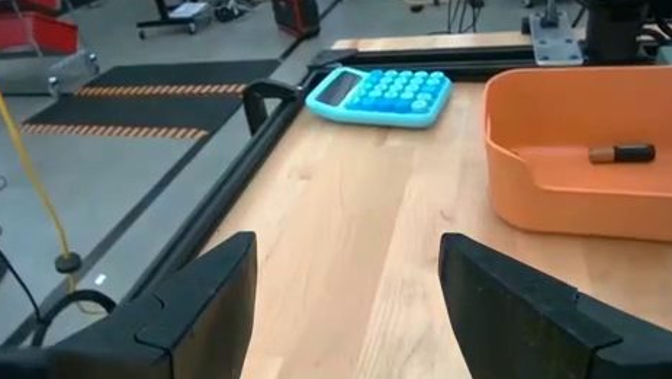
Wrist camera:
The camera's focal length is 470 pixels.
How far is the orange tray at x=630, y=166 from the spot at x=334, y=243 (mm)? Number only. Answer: 265
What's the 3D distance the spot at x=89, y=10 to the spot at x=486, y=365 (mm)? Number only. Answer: 5923
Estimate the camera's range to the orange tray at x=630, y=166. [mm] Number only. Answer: 415
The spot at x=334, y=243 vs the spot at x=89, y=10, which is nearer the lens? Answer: spot at x=334, y=243
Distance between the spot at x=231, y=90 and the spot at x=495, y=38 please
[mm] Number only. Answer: 2285
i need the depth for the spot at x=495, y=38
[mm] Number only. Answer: 693
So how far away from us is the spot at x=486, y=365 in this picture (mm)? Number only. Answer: 87
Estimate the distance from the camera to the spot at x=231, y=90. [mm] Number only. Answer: 2776
